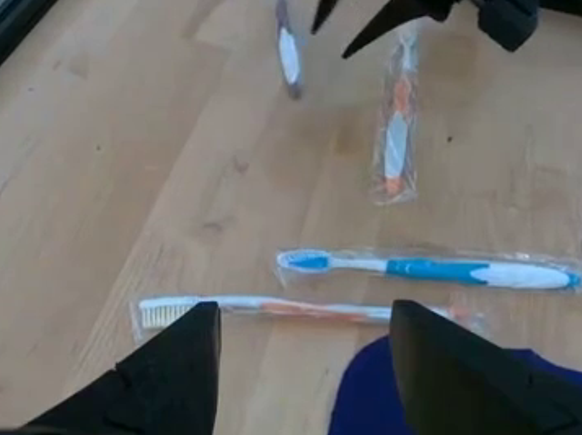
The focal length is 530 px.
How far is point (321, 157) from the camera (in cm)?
35.9
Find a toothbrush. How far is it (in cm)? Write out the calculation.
Location: (515, 276)
Edges: (277, 260), (581, 279)
Size in pixels = sqrt((581 - 277)**2 + (279 - 260)**2) = 305 px
Real size ~ 18.3 cm
Depth = focal length * real size / size in pixels = 530 * 18.3 / 305 = 31.8 cm
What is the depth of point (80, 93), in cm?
37.9
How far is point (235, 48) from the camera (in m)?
0.41
